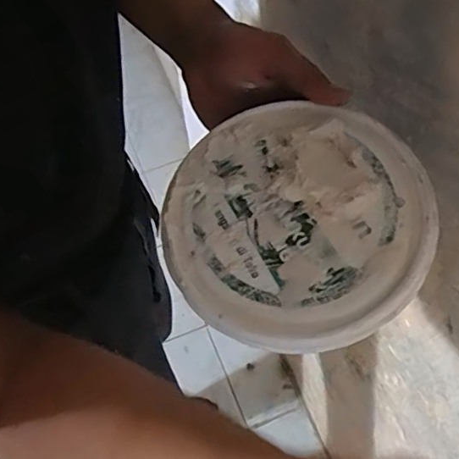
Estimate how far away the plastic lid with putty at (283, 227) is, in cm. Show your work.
Edges: (159, 227), (438, 227)
Real size ≈ 18.1 cm
Size in pixels = 438 - 159 = 279 px
Focal length ≈ 550 px
Distance = focal length · real size / size in pixels = 550 · 18.1 / 279 = 35.7 cm
